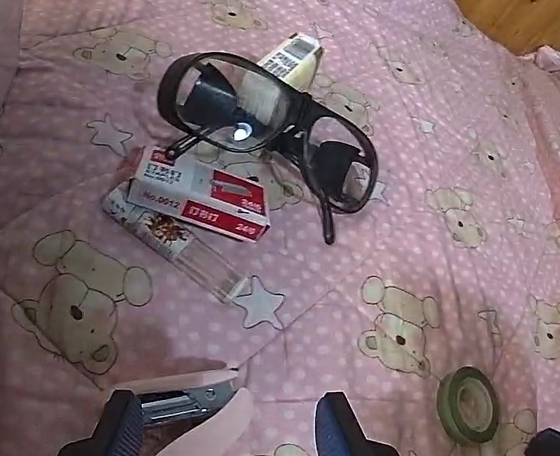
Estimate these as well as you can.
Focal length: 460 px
Q1. dist pixel column 389, row 151 to the bed quilt near column 454, row 255?
[A] 9.3 cm [B] 13.2 cm [C] 6.6 cm
A1. [A]

Q2. Is pixel column 142, row 269 more in the foreground than pixel column 238, row 31?
[A] Yes [B] No
A2. [A]

Q3. How much distance separates the camera from the bed quilt near column 454, row 255?
[A] 31.8 cm [B] 61.2 cm [C] 117.8 cm [D] 226.6 cm
A3. [A]

